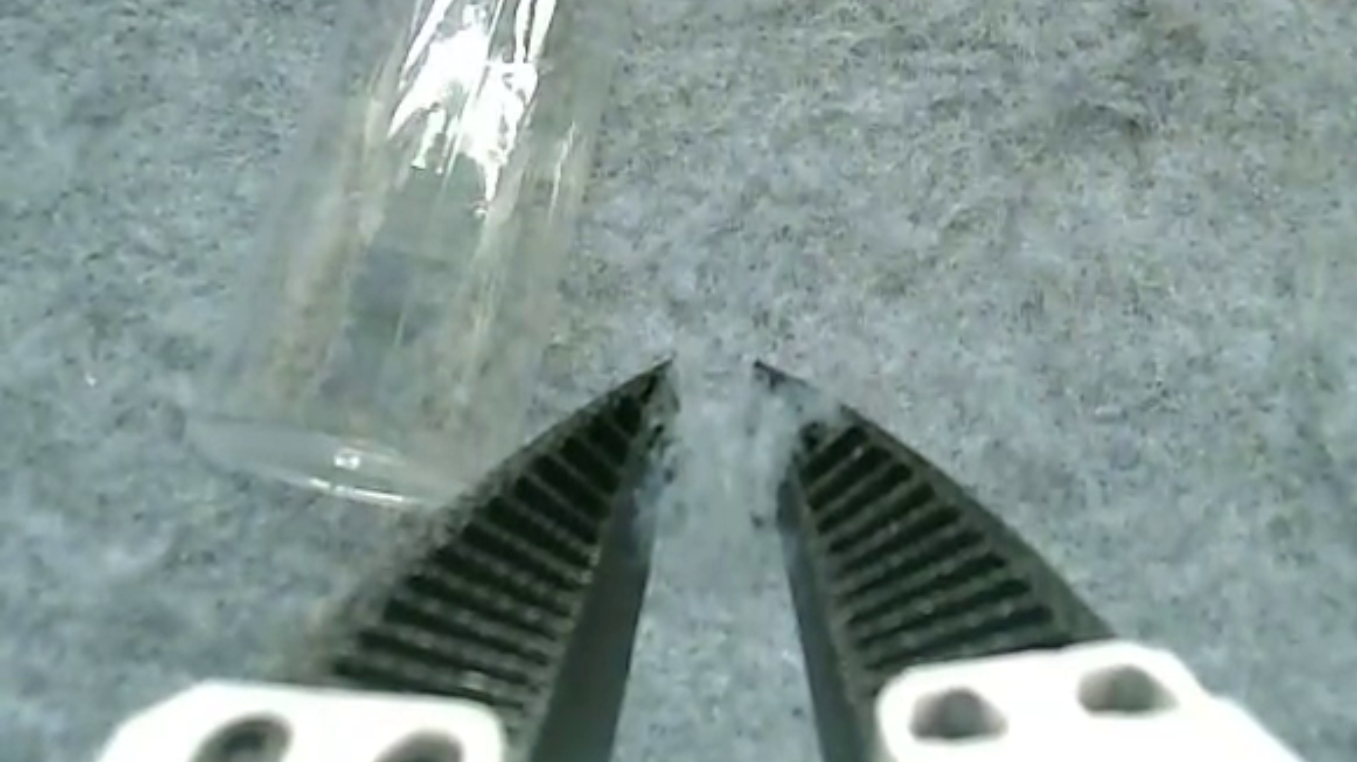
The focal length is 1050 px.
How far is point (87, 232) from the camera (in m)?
0.17
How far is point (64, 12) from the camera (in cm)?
18.8
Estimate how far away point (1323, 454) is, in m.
0.17
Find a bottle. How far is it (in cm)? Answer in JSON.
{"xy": [381, 363], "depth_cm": 16.7}
